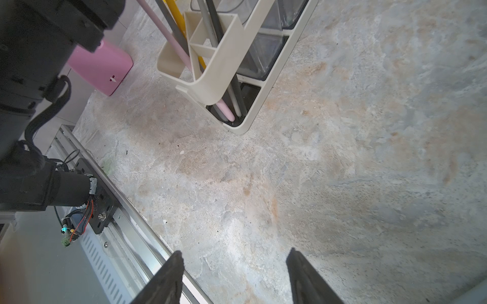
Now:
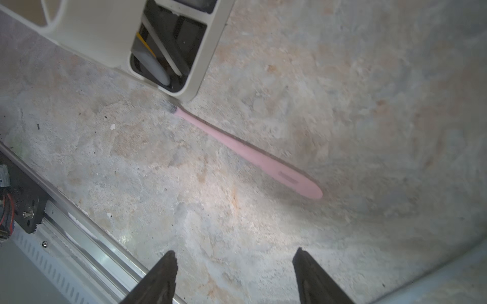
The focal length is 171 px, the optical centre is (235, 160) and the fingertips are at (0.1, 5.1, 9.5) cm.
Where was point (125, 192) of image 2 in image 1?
[182, 202]
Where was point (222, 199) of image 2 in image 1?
[263, 209]
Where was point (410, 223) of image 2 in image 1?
[441, 233]
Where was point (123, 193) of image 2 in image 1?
[180, 203]
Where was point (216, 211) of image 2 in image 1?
[258, 219]
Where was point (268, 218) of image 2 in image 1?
[305, 226]
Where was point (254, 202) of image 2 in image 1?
[292, 212]
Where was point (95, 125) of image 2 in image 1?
[168, 151]
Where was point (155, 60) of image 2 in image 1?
[226, 106]
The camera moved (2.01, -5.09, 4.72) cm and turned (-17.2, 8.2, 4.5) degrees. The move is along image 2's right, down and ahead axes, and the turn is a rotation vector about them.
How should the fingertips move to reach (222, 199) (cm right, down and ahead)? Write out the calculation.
In image 1: (263, 209)
Lens distortion: small
With the camera's turn undone = (263, 209) rotated by (17.2, -8.2, -4.5) degrees = (239, 155)
Parallax in y = 155 − 199 = -44 px
Pixels from centre = 155 − 160 = -5 px
Depth = (focal length × move down − pixels from centre × move ahead) / parallax = (171 × (-5.09) − (-5) × 4.72) / (-44) = (-870.39 − (-23.6)) / (-44) = -846.79 / (-44) = 19.2 cm
Right of the camera ≈ -1.5 cm
Down from the camera ≈ 4.0 cm
From the fingertips = (right, down, depth) − fingertips = (-1.5, 4.0, 19.2) − (0.1, 5.1, 9.5) = (-1.6, -1.1, 9.7) cm
Between the fingers? no
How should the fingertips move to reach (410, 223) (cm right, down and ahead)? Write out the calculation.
In image 1: (441, 233)
Lens distortion: small
With the camera's turn undone = (441, 233) rotated by (17.2, -8.2, -4.5) degrees = (383, 160)
Parallax in y = 160 − 223 = -63 px
Pixels from centre = 160 − 160 = 0 px
Depth = (focal length × move down − pixels from centre × move ahead) / parallax = (171 × (-5.09) − 0 × 4.72) / (-63) = (-870.39 − 0) / (-63) = -870.39 / (-63) = 13.8 cm
Right of the camera ≈ 14.1 cm
Down from the camera ≈ 4.7 cm
From the fingertips = (right, down, depth) − fingertips = (14.1, 4.7, 13.8) − (0.1, 5.1, 9.5) = (14.0, -0.4, 4.3) cm
Between the fingers? no
